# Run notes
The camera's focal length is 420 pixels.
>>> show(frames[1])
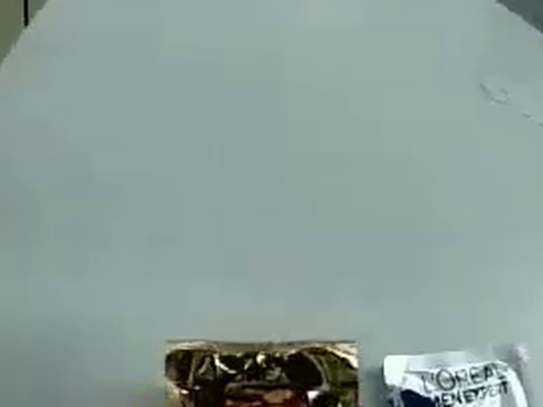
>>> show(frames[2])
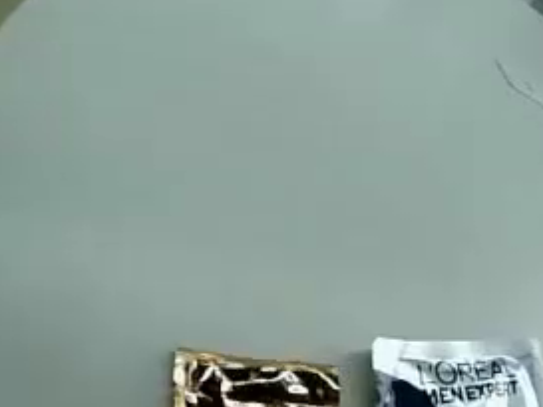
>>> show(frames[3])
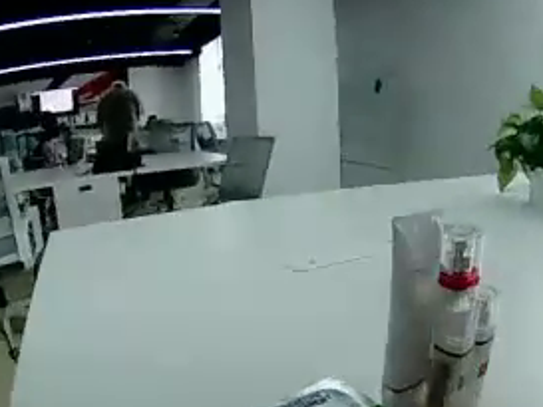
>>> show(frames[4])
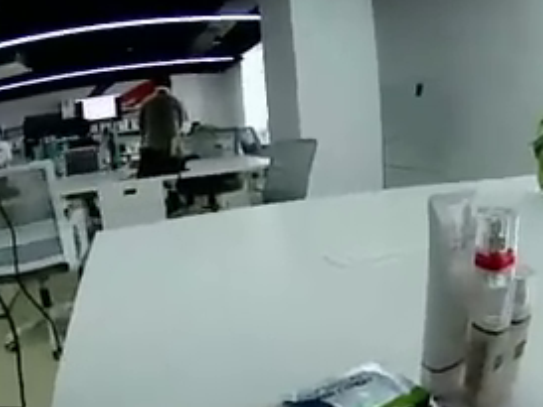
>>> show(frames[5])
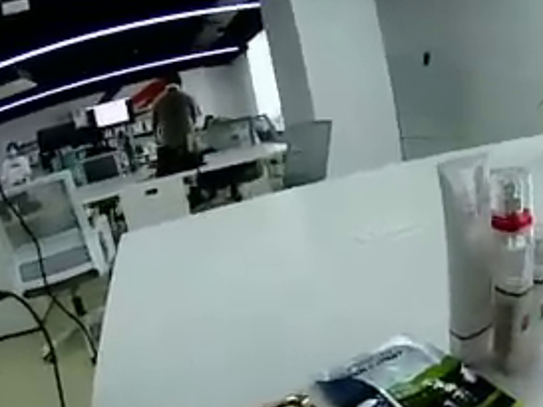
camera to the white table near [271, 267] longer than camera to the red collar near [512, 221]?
yes

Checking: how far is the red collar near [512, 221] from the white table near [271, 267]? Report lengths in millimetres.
427

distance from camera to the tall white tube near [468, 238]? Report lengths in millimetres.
304

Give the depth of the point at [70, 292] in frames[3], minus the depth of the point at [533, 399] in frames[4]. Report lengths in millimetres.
339

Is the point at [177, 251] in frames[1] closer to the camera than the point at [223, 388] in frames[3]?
yes

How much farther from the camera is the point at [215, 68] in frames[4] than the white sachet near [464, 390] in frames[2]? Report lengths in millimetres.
5455

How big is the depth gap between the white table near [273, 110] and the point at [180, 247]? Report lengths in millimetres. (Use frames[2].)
65

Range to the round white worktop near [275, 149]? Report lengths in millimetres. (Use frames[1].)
244

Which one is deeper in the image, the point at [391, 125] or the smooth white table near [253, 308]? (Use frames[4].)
point at [391, 125]

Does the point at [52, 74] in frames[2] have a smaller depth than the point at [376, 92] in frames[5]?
yes

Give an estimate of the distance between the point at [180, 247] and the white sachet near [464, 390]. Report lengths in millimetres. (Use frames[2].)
139

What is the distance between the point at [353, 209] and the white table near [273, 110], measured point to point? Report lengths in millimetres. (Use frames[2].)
71

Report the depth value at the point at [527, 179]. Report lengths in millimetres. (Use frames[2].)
292

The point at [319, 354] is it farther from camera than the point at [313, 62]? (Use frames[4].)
no

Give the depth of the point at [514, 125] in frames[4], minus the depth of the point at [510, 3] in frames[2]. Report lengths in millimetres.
1989

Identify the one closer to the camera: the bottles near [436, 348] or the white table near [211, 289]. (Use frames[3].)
bottles

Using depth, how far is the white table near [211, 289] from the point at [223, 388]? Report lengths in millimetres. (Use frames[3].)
264

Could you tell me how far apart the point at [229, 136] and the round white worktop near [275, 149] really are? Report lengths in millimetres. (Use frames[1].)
28

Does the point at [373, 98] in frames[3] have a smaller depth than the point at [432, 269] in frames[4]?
no

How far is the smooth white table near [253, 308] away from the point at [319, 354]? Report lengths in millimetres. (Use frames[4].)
153

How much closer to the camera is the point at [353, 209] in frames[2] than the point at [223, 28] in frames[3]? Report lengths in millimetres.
3268

